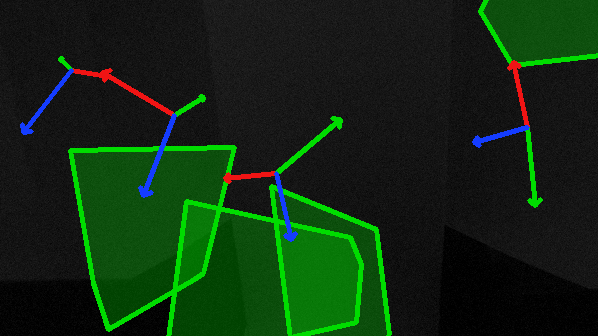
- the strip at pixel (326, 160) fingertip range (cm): 5
